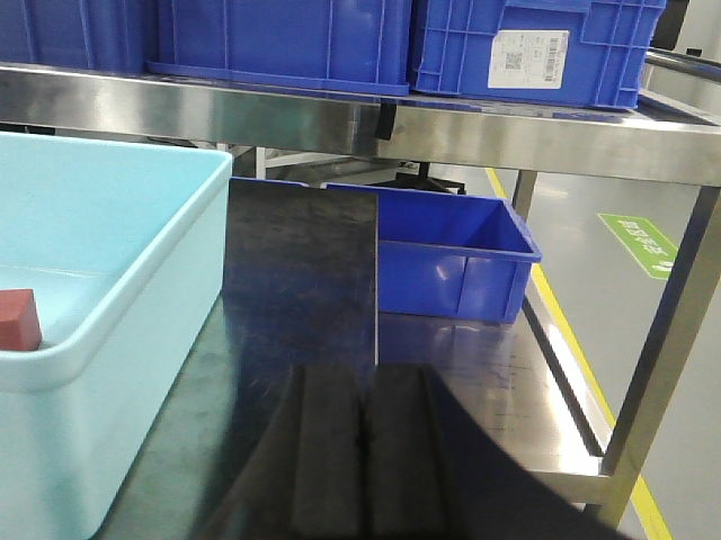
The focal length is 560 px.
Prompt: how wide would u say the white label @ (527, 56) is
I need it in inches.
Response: 3.7 inches

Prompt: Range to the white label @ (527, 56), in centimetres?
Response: 72.1 centimetres

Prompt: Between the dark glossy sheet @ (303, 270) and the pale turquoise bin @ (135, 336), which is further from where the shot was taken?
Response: The dark glossy sheet

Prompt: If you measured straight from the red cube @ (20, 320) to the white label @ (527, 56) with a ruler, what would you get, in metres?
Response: 0.649 metres

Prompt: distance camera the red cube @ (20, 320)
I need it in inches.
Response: 11.3 inches

